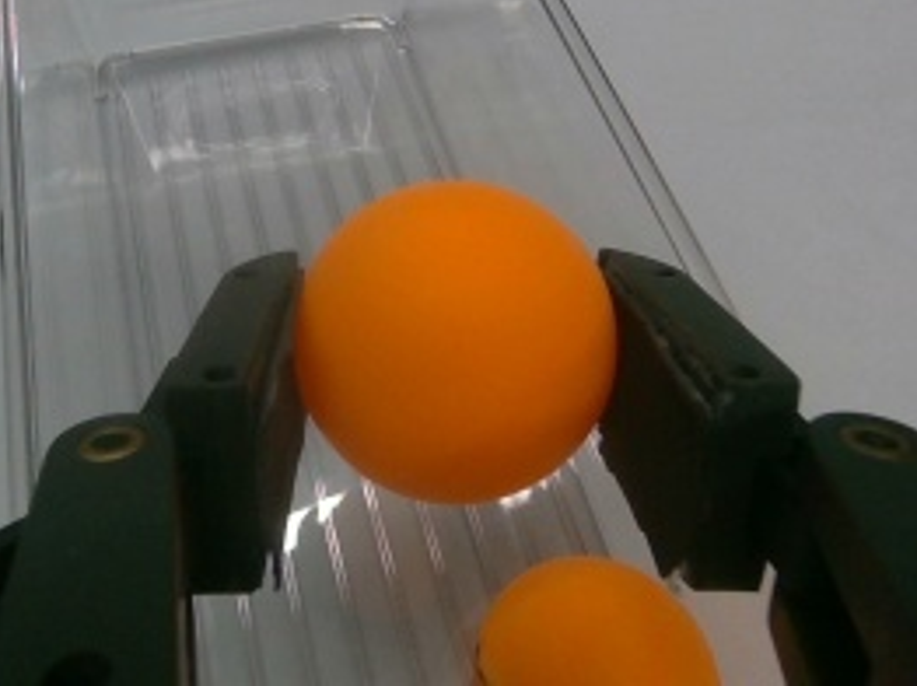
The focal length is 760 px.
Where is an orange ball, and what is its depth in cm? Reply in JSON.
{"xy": [453, 355], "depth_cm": 7.5}
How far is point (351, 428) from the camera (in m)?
0.083
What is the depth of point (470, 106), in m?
0.222
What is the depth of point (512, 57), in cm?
23.2
